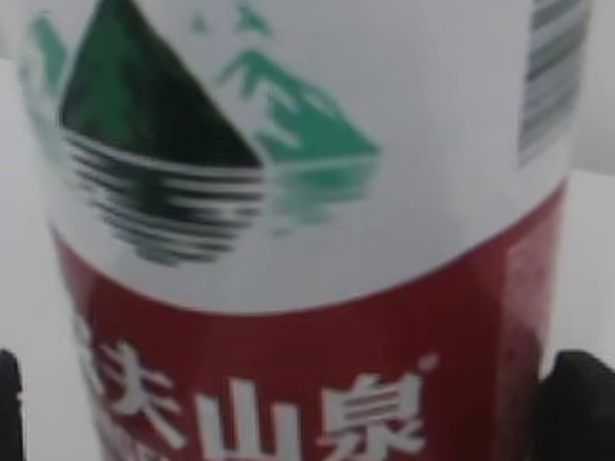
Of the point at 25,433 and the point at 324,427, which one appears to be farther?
the point at 25,433

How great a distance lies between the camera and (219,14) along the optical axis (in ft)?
0.244

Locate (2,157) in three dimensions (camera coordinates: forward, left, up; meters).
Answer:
(0.296, 0.097, 0.023)

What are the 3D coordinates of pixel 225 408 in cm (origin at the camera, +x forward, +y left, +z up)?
(9.9, 0.9, -1.9)

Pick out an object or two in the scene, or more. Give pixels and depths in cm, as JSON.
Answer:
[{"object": "red label", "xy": [277, 458], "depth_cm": 10.2}]

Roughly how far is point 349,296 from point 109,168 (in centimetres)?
2.6

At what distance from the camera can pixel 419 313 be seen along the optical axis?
0.093m

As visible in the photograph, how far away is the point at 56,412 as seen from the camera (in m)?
0.202

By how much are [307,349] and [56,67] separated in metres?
0.036

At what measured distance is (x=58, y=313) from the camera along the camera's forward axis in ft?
0.756

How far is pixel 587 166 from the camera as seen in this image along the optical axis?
0.286 metres

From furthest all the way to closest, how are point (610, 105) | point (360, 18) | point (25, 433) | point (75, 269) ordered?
1. point (610, 105)
2. point (25, 433)
3. point (75, 269)
4. point (360, 18)

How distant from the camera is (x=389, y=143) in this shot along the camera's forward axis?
8.1 cm

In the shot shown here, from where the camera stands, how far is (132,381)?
4.09 inches

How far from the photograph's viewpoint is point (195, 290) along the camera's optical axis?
91mm

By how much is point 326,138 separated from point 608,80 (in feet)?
0.686

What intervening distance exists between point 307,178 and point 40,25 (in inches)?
1.12

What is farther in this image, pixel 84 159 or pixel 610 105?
pixel 610 105
